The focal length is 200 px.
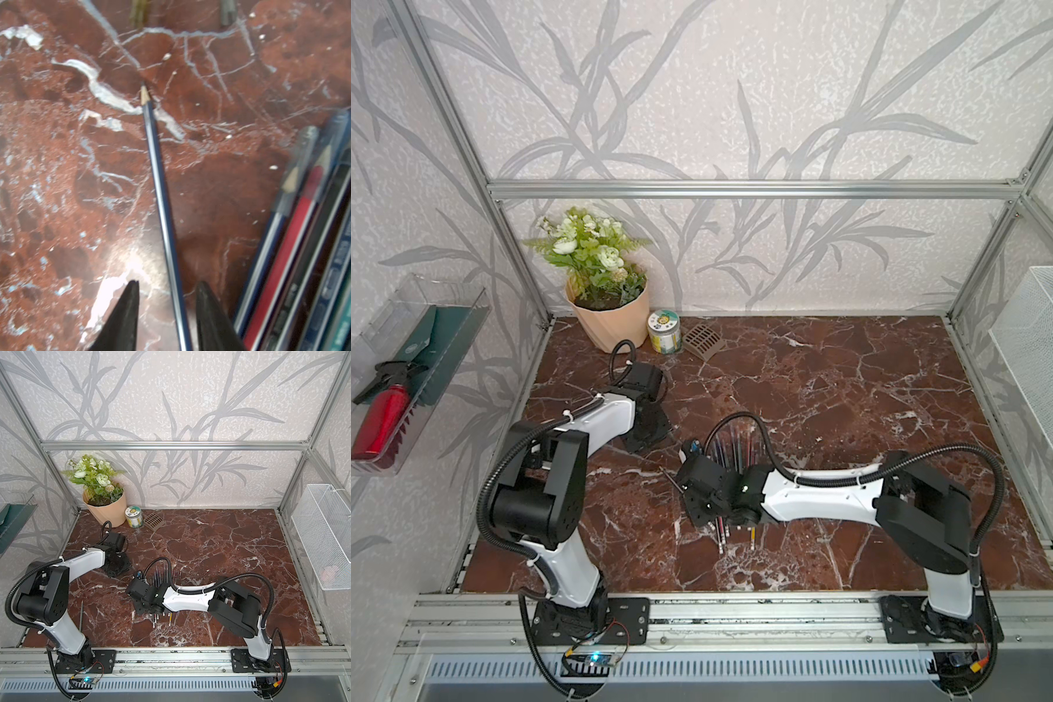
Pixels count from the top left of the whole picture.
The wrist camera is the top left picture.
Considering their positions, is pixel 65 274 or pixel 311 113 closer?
pixel 311 113

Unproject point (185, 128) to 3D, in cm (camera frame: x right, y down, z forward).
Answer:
(0.6, -2.8, 12.9)

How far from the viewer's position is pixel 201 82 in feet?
0.427

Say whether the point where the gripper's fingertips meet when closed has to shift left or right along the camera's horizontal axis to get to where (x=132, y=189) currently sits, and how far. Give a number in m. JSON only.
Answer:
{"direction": "left", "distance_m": 0.026}

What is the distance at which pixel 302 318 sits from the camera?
0.354 ft

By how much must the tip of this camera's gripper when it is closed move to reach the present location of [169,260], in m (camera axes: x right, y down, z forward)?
(0.000, -0.002, 0.028)

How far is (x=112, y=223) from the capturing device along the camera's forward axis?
13.3 centimetres

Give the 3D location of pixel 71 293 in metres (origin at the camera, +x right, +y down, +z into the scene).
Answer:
(-0.073, 0.077, 0.134)

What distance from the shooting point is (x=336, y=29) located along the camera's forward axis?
0.387 feet

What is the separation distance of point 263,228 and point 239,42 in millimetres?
108

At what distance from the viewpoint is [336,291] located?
10.0 centimetres

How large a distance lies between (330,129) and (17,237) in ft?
0.720

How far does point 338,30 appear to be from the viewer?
11.8 cm

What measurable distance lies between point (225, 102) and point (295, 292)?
105mm

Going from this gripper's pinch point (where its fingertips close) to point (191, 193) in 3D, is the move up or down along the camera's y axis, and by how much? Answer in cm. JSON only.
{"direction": "up", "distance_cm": 4.0}

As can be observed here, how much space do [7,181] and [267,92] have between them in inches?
7.93

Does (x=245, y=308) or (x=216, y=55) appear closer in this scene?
(x=245, y=308)

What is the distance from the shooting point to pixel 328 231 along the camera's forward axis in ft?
0.341

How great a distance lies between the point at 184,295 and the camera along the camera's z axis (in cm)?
11.9

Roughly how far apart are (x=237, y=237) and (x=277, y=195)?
3.1cm

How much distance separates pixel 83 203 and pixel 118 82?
0.086 meters

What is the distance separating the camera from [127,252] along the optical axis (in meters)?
0.129

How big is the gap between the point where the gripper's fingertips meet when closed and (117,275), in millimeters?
50

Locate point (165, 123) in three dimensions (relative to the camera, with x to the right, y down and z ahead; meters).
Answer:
(-0.007, -0.033, 0.132)
